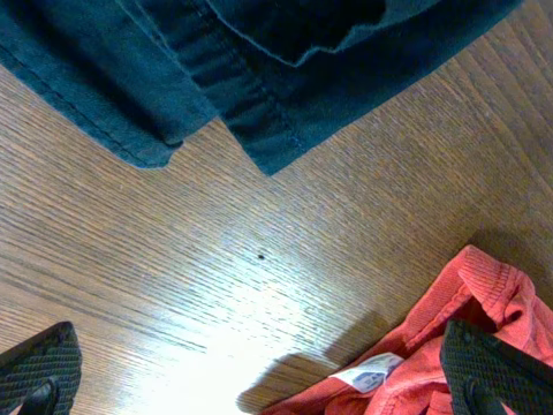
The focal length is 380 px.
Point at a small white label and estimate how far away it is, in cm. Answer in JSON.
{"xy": [363, 376], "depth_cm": 20.3}
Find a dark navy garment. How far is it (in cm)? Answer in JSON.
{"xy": [145, 67], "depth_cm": 9.0}
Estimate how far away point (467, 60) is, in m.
0.13
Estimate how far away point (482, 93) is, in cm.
13.9
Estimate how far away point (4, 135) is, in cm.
12.2
